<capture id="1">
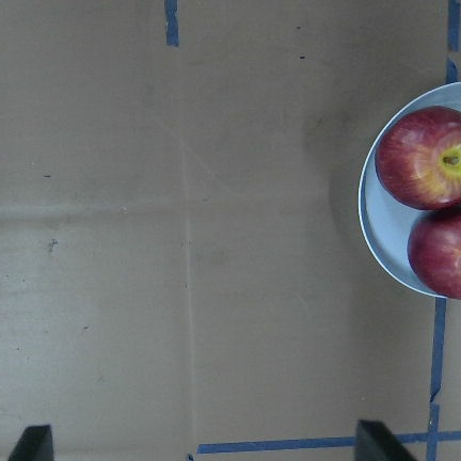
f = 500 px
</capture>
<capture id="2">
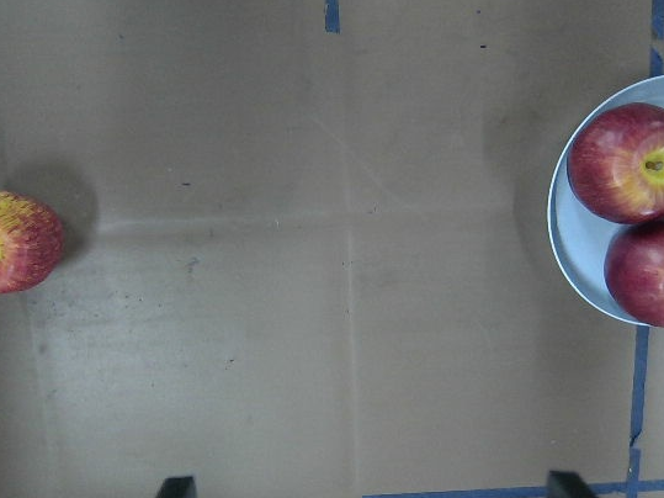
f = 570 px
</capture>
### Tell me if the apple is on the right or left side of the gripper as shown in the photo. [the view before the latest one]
right

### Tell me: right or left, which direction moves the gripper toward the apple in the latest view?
left

